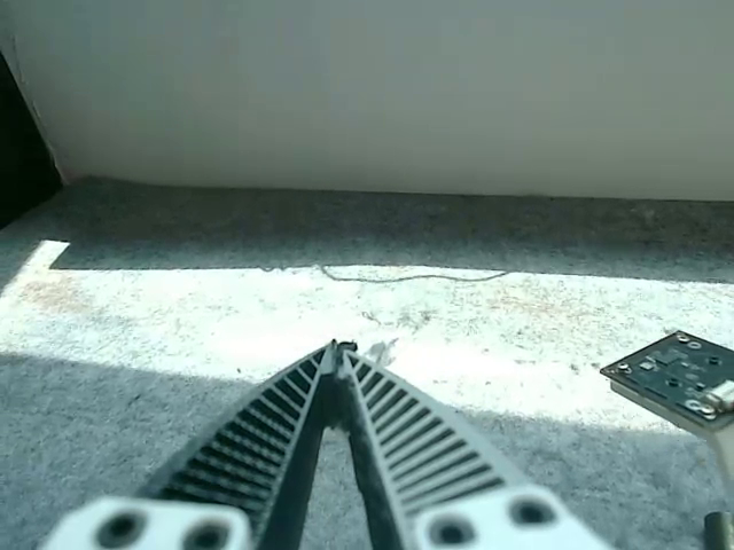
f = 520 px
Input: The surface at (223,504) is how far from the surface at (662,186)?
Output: A string stretched from the surface at (662,186) to the surface at (223,504) would measure 48.7cm.
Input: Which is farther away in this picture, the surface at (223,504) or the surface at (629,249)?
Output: Comparing how far the surface at (223,504) and the surface at (629,249) are from the camera, the farther is the surface at (629,249).
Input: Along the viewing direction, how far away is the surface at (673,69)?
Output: The depth at the surface at (673,69) is 40.2cm.
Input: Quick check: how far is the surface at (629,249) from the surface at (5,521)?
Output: The 3D distance between the surface at (629,249) and the surface at (5,521) comes to 45.0cm.
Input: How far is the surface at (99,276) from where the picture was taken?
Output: As far as I can tell, the surface at (99,276) is 44.2cm from the camera.
